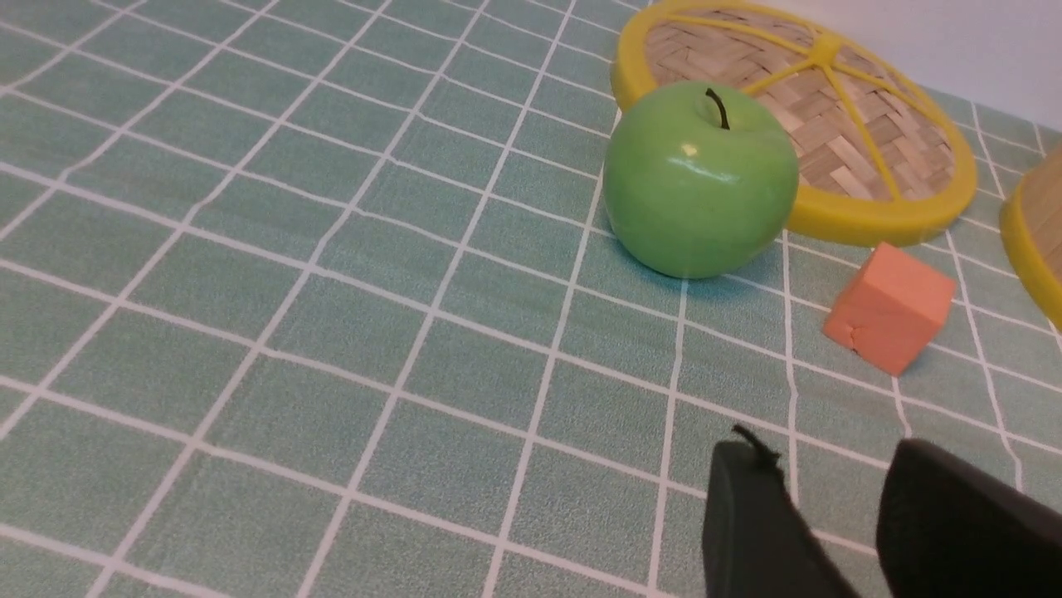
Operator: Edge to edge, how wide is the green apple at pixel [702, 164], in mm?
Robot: 77
